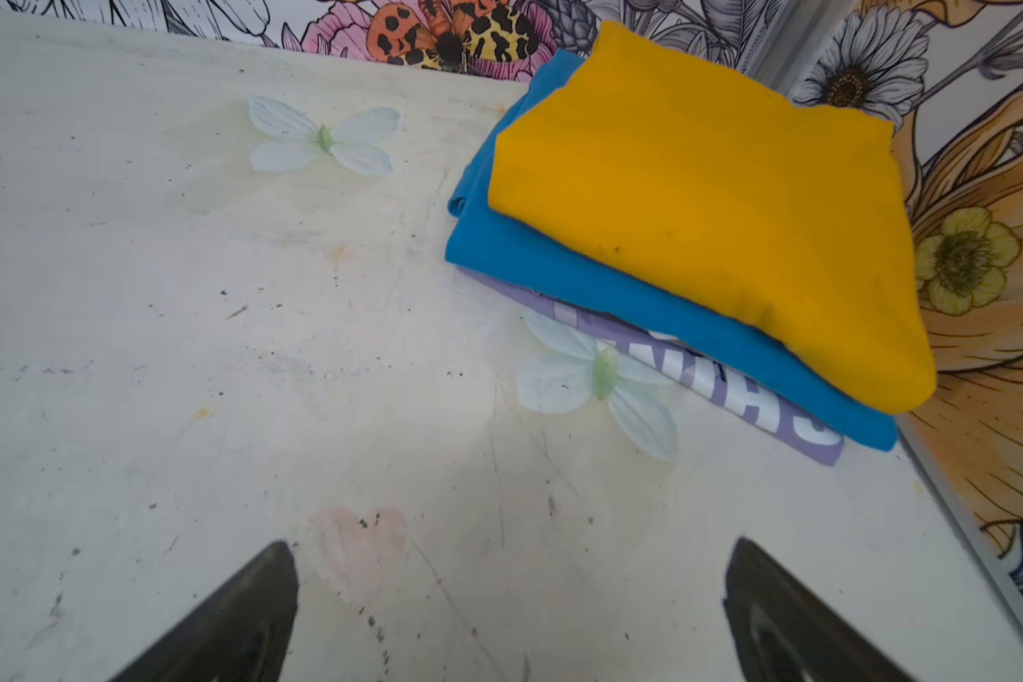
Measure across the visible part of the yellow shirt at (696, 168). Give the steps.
Real size ≈ 19.8 cm
Opposite edges: (553, 93), (914, 283)
Apparent size = √((914 - 553)² + (283 - 93)²) = 408 px
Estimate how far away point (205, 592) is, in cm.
15.0
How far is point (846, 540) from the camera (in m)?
0.20
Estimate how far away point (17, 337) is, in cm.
18.8
